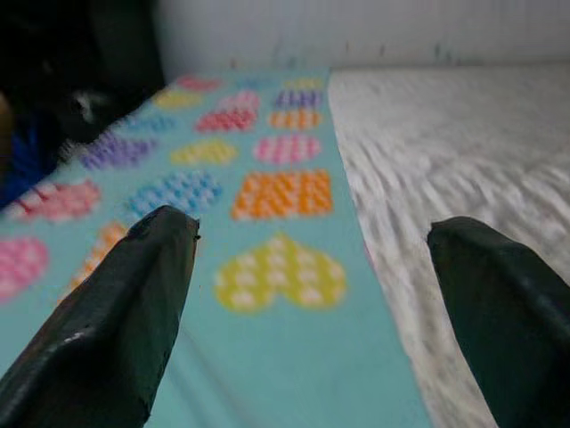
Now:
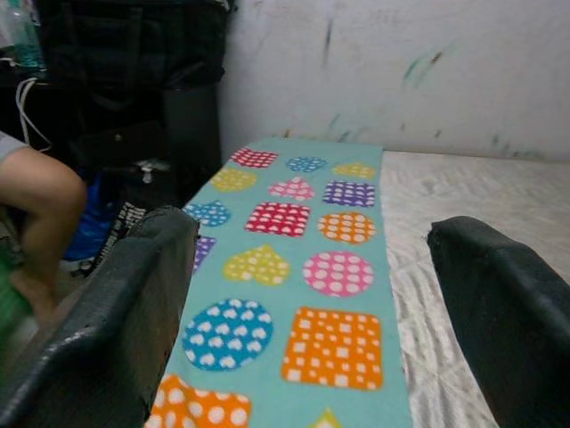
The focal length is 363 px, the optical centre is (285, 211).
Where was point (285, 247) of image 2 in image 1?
[232, 138]
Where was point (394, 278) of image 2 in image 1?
[342, 148]
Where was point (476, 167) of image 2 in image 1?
[421, 75]
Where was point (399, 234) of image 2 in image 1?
[347, 121]
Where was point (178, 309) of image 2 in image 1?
on the gripper
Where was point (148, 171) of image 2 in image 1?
[87, 107]
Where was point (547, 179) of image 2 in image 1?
[486, 78]
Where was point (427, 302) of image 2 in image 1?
[374, 159]
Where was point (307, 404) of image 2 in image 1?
[256, 231]
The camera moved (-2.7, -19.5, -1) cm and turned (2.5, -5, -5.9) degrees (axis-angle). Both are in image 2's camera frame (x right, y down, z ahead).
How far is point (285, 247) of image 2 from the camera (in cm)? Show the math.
In image 1: (232, 138)
Lens distortion: small
With the camera's turn undone = (232, 138) rotated by (-2.5, 5, 5.9) degrees = (271, 151)
Disparity in y = 151 − 247 = -96 px
Pixels from centre = 151 − 211 = -60 px
Depth = (focal length × move down − pixels from centre × move ahead) ÷ disparity = (363 × (-19.5) − (-60) × (-1)) ÷ (-96) = (-7078.5 − 60) ÷ (-96) = -7138.5 ÷ (-96) = 74.4 cm
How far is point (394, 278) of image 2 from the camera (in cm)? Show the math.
In image 1: (342, 148)
Lens distortion: small
With the camera's turn undone = (342, 148) rotated by (-2.5, 5, 5.9) degrees = (380, 171)
Disparity in y = 171 − 278 = -107 px
Pixels from centre = 171 − 211 = -40 px
Depth = (focal length × move down − pixels from centre × move ahead) ÷ disparity = (363 × (-19.5) − (-40) × (-1)) ÷ (-107) = (-7078.5 − 40) ÷ (-107) = -7118.5 ÷ (-107) = 66.5 cm
